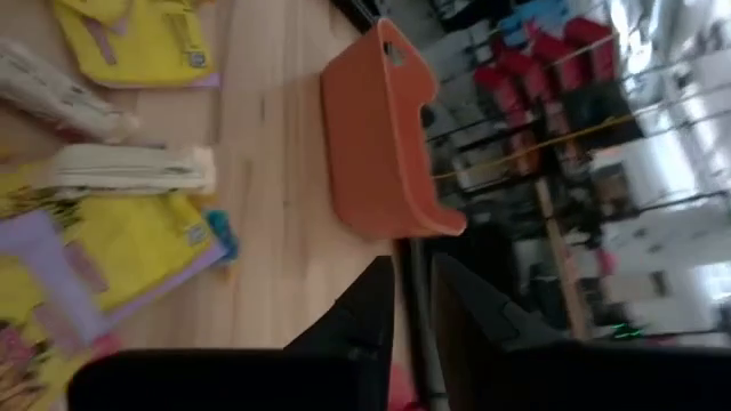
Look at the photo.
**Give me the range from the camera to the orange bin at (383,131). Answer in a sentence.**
The orange bin at (383,131) sits about 0.31 metres away.

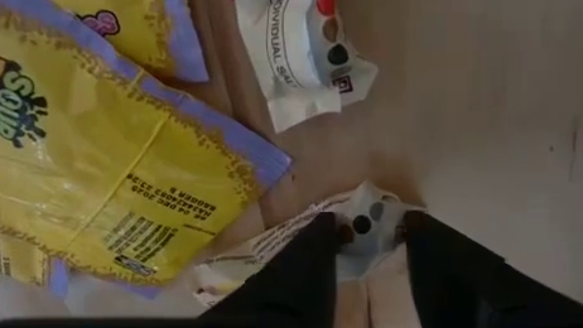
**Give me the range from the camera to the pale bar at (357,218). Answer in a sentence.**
The pale bar at (357,218) sits about 0.10 metres away.

